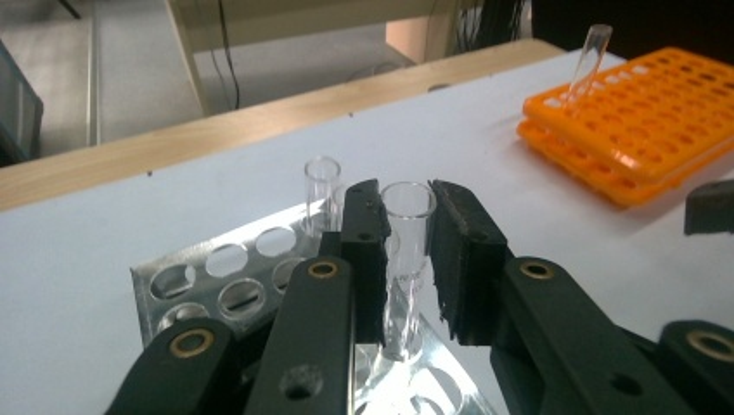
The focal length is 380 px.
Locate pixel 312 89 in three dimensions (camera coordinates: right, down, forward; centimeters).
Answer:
(-27.0, -59.3, 187.4)

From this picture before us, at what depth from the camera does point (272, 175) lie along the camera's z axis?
0.33 meters

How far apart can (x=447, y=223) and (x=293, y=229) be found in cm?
10.8

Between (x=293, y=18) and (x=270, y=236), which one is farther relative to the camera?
(x=293, y=18)

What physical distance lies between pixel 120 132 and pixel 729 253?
1859 mm

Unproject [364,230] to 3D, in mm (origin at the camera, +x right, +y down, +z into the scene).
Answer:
(-1, 5, 85)

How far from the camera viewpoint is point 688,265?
264 millimetres

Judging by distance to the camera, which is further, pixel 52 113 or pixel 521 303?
pixel 52 113

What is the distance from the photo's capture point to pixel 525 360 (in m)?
0.07

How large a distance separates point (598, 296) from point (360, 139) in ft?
0.78

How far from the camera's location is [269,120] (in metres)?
0.43

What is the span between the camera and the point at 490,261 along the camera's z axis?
3.09 inches

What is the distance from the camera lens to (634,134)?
0.30m

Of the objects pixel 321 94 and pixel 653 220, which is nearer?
pixel 653 220

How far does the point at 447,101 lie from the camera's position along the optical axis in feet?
1.39

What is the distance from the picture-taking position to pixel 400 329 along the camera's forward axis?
121 millimetres

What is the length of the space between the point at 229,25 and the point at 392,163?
123.4 centimetres
